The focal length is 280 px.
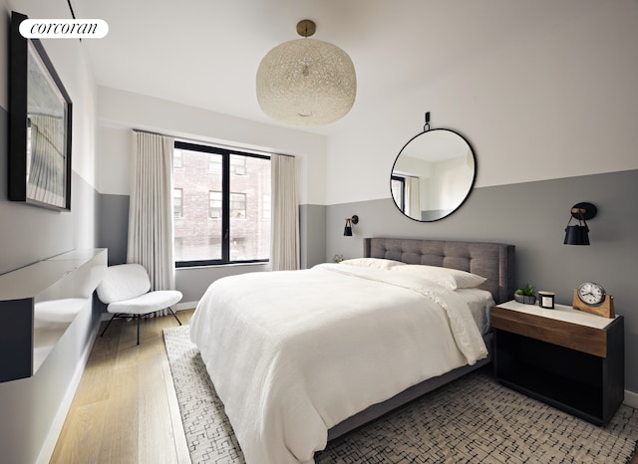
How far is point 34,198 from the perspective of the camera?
1260 millimetres

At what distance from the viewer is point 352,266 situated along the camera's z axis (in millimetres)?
3227

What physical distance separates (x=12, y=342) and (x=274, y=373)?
939 millimetres

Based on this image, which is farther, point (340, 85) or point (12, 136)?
point (340, 85)

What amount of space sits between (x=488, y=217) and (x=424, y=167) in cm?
95

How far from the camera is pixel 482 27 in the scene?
2340 mm

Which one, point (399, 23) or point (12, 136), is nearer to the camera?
point (12, 136)

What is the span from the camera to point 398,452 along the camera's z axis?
61.2 inches

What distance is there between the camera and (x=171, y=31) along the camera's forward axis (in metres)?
2.42

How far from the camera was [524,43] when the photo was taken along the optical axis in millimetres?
2469

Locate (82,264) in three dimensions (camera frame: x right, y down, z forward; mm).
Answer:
(-1151, 157, 1375)

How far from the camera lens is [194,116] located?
3.85 meters

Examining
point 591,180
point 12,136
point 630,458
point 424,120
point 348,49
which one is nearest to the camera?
point 12,136

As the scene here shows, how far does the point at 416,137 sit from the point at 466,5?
1405 millimetres

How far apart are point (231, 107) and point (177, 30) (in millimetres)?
1451

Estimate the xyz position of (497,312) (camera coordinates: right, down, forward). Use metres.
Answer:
(1.38, 0.62, 2.19)

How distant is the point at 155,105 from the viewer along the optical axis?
3.62m

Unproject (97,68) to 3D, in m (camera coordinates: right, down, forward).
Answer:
(-2.34, -1.73, 2.98)

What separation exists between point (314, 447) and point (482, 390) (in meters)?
1.57

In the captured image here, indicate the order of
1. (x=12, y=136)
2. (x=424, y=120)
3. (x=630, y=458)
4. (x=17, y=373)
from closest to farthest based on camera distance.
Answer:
(x=17, y=373)
(x=12, y=136)
(x=630, y=458)
(x=424, y=120)

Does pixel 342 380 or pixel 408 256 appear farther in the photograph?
pixel 408 256

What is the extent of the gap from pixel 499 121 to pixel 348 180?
7.53 ft

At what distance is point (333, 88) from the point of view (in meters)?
2.16
